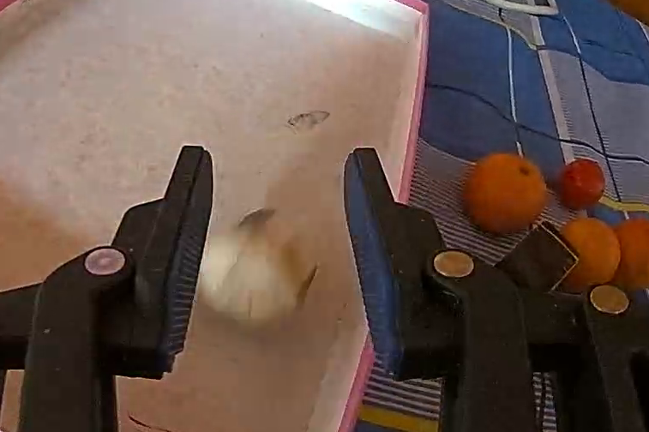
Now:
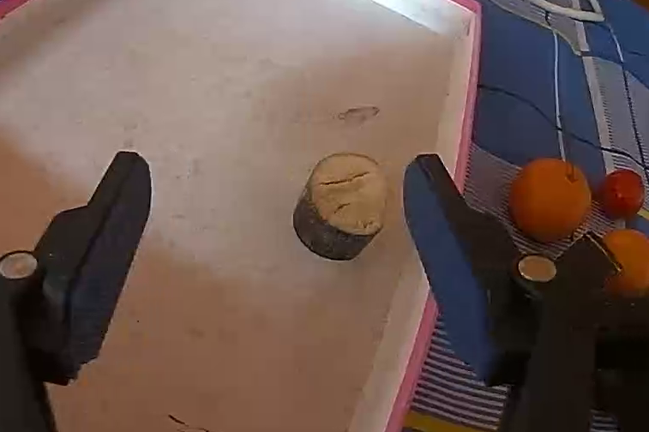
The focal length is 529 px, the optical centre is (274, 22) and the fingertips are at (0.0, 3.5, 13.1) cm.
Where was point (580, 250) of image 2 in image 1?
[534, 241]
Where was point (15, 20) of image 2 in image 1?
out of view
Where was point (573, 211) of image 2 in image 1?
[529, 203]
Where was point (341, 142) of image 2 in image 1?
[293, 147]
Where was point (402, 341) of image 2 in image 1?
[354, 339]
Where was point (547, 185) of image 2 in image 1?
[500, 179]
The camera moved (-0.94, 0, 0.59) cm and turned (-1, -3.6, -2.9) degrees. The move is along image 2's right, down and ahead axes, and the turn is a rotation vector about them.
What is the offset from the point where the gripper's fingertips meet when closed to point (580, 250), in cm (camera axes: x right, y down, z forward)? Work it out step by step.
In image 1: (534, 241)
Lens distortion: too large to triangulate
Estimated depth ≈ 17.1 cm
Right of the camera ≈ 12.2 cm
Down from the camera ≈ 9.1 cm
From the fingertips = (right, down, depth) − fingertips = (12.2, 9.1, 17.1) − (0.0, 3.5, 13.1) = (12.2, 5.6, 4.0) cm
If I closed now, would that point be between the fingertips? no
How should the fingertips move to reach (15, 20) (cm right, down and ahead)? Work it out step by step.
In image 1: out of view, so can't triangulate
Estimated depth ≈ 20.7 cm
Right of the camera ≈ -11.1 cm
Down from the camera ≈ -0.1 cm
From the fingertips = (right, down, depth) − fingertips = (-11.1, -0.1, 20.7) − (0.0, 3.5, 13.1) = (-11.1, -3.6, 7.6) cm
If I closed now, would that point be between the fingertips? no
